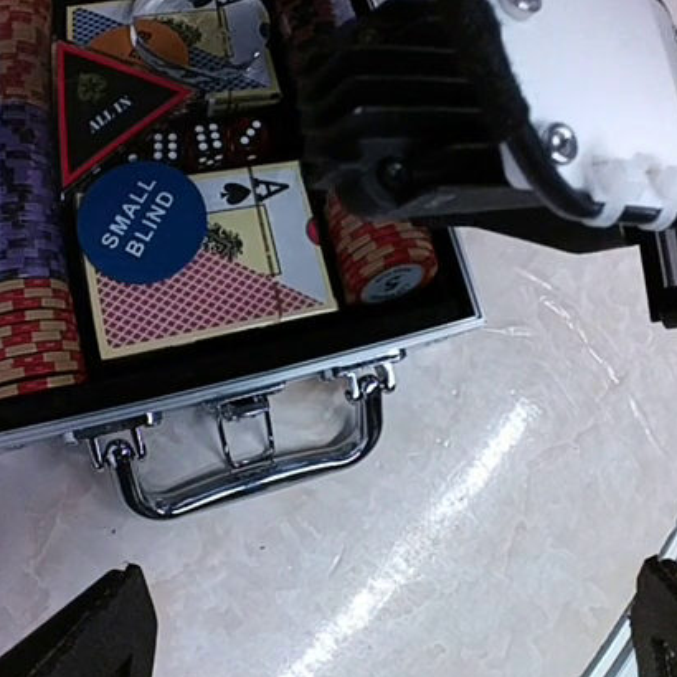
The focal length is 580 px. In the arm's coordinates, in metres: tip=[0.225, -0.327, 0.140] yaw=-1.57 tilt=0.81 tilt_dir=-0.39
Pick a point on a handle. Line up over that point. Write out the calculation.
Handle: at (269, 471)
Going straight down, the gripper lands at: (263, 539)
Offset right in the image ≈ 0.001 m
Offset up in the image ≈ 0.027 m
Image right, in the arm's axes = (cos(yaw), sin(yaw)) = (cos(-1.57), sin(-1.57)) = (0.001, -1.000)
Image up, in the arm's axes = (-sin(yaw), cos(yaw)) = (1.000, 0.001)
Move = offset right × image right + offset up × image up = 0.001 × (0.001, -1.000) + 0.027 × (1.000, 0.001) = (0.027, -0.001) m
Target = tip + move = (0.225, -0.327) + (0.027, -0.001) = (0.252, -0.328) m
Length of the move = √(0.027² + (-0.001)²) = 0.027 m
Lined up before the move (within 0.02 m)? 0.027 ≥ 0.02, so no
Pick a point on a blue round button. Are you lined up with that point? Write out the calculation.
Blue round button: at (141, 215)
Going straight down, the gripper lands at: (263, 539)
Offset right in the image ≈ -0.054 m
Offset up in the image ≈ 0.115 m
Image right, in the arm's axes = (cos(yaw), sin(yaw)) = (cos(-1.57), sin(-1.57)) = (0.001, -1.000)
Image up, in the arm's axes = (-sin(yaw), cos(yaw)) = (1.000, 0.001)
Move = offset right × image right + offset up × image up = -0.054 × (0.001, -1.000) + 0.115 × (1.000, 0.001) = (0.115, 0.054) m
Target = tip + move = (0.225, -0.327) + (0.115, 0.054) = (0.340, -0.273) m
Length of the move = √(0.115² + 0.054²) = 0.127 m
Lined up (within 0.02 m)? 0.127 ≥ 0.02, so no
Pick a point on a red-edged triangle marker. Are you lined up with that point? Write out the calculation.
Red-edged triangle marker: at (111, 99)
Going straight down, the gripper lands at: (263, 539)
Offset right in the image ≈ -0.073 m
Offset up in the image ≈ 0.158 m
Image right, in the arm's axes = (cos(yaw), sin(yaw)) = (cos(-1.57), sin(-1.57)) = (0.001, -1.000)
Image up, in the arm's axes = (-sin(yaw), cos(yaw)) = (1.000, 0.001)
Move = offset right × image right + offset up × image up = -0.073 × (0.001, -1.000) + 0.158 × (1.000, 0.001) = (0.158, 0.073) m
Target = tip + move = (0.225, -0.327) + (0.158, 0.073) = (0.383, -0.254) m
Length of the move = √(0.158² + 0.073²) = 0.174 m
Lined up (within 0.02 m)? 0.174 ≥ 0.02, so no
